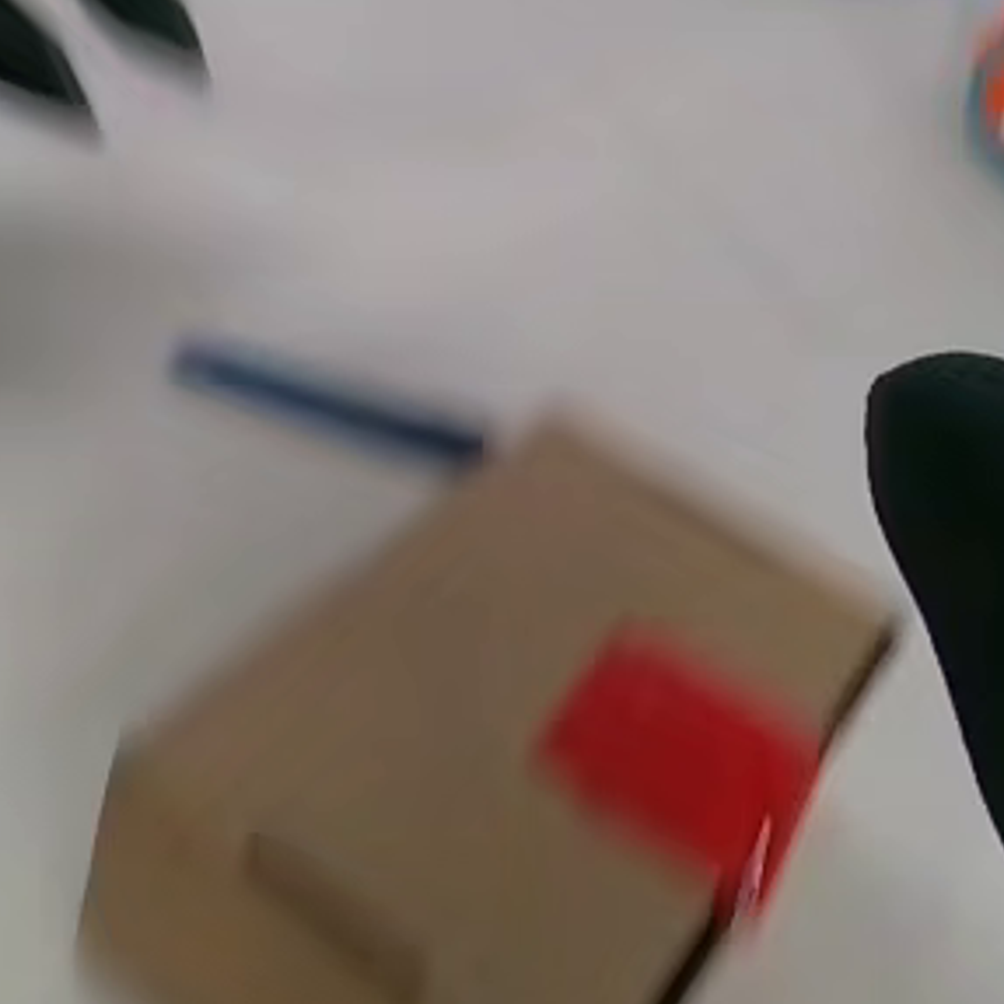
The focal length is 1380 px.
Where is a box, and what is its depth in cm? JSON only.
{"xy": [421, 872], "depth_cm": 22.0}
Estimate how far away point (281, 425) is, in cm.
39.9
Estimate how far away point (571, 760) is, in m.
0.245
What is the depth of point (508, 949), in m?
0.211
